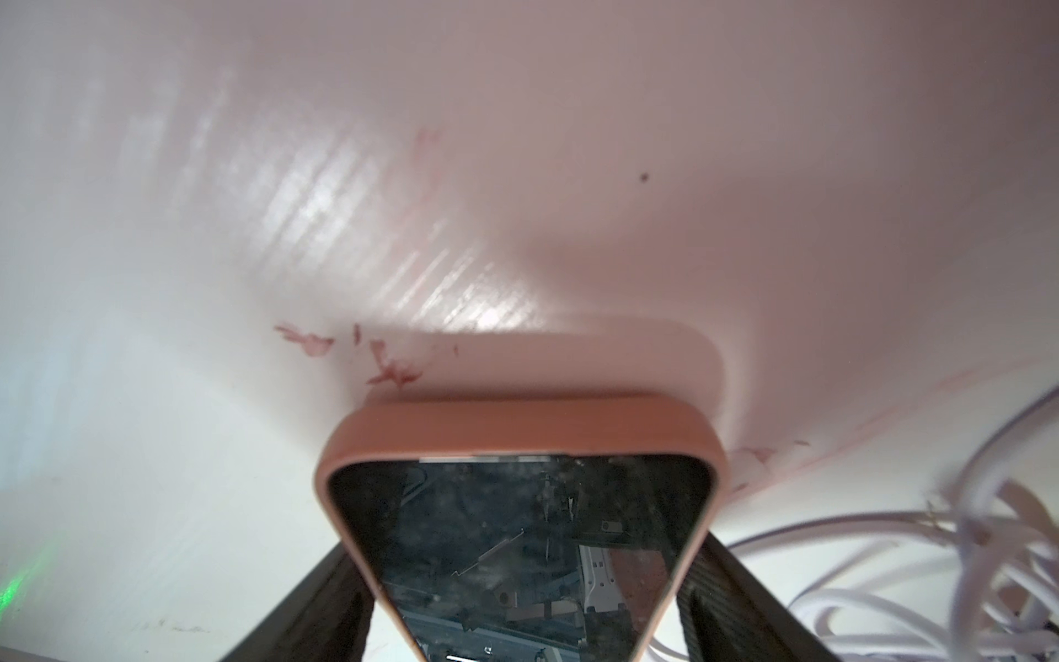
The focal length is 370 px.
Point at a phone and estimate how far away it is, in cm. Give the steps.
Position in the image: (520, 518)
Edges: (340, 537), (708, 527)
Apparent span = sqrt((708 - 340)^2 + (537 - 527)^2) = 368 px
Real span ≈ 7.3 cm
Depth = focal length * real span / apparent span = 370 * 7.3 / 368 = 7.3 cm
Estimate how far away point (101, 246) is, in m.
0.057
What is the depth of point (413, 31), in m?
0.041
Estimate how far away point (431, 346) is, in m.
0.066
